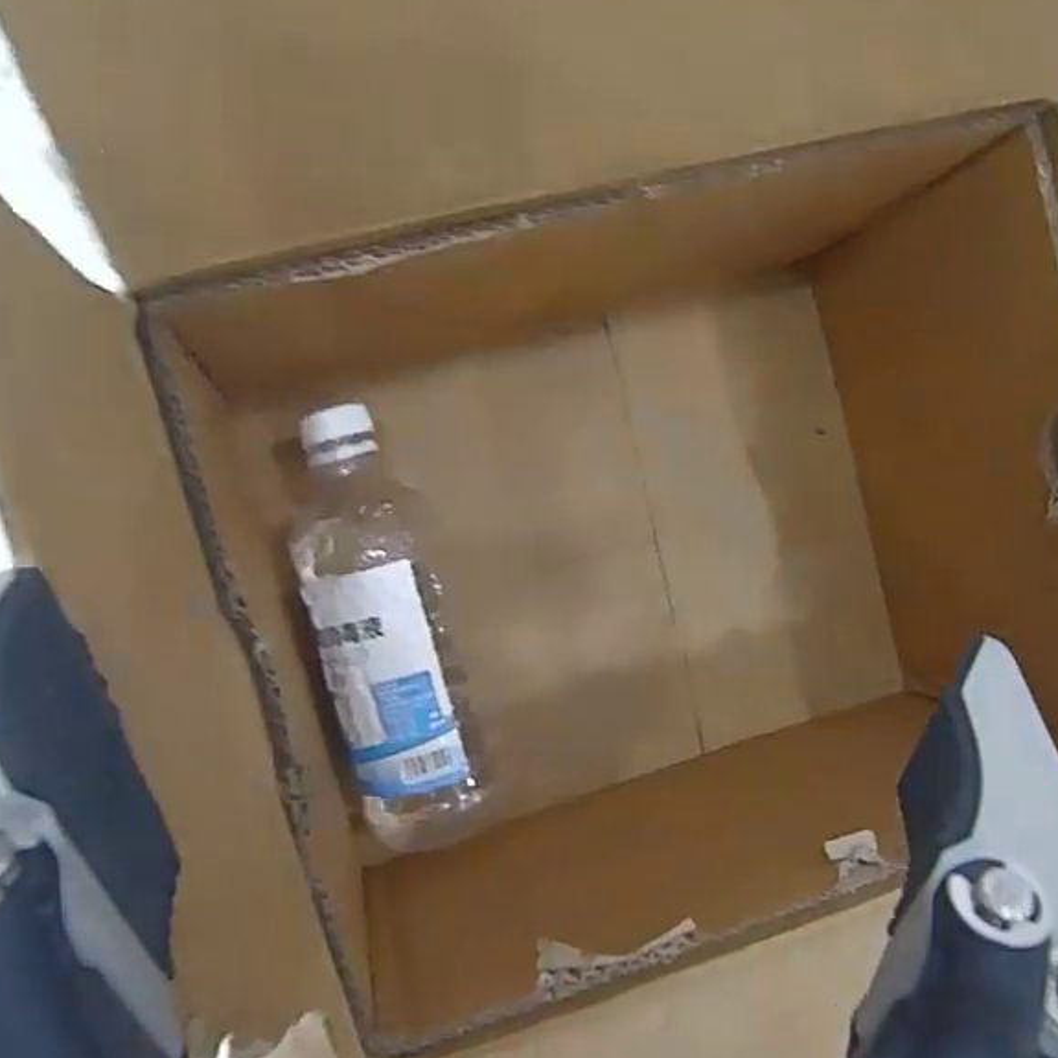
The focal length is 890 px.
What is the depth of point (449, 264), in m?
0.282
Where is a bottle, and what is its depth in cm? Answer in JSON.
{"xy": [359, 543], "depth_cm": 34.9}
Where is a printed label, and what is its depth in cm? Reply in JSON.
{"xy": [383, 672], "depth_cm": 34.7}
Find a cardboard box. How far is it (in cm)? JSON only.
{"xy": [563, 50], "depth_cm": 22.1}
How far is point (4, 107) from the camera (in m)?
0.372
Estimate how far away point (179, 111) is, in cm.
20.1
